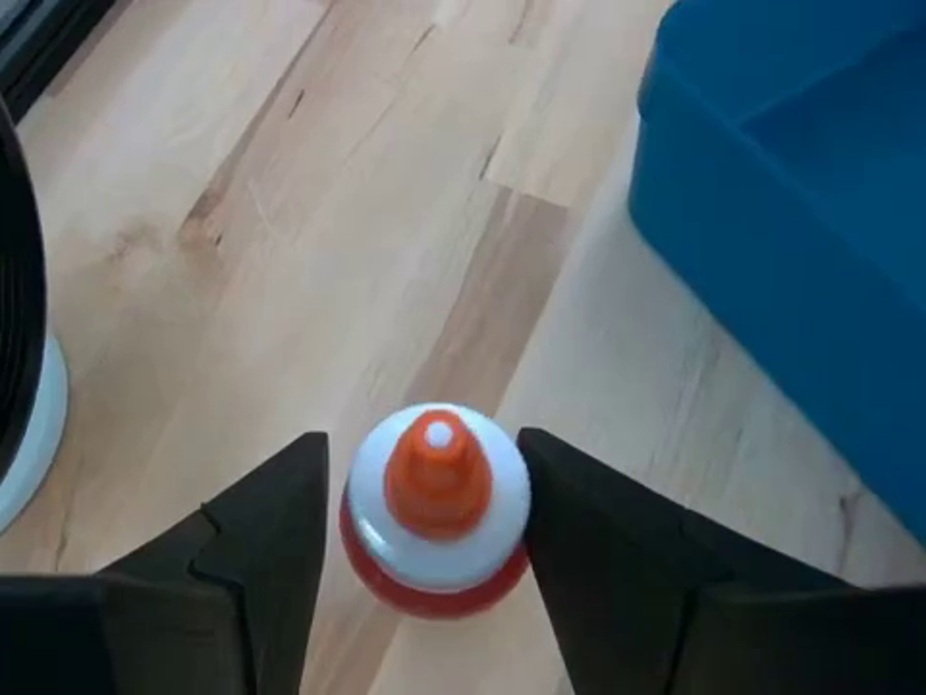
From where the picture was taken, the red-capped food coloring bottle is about 8.5 centimetres away.
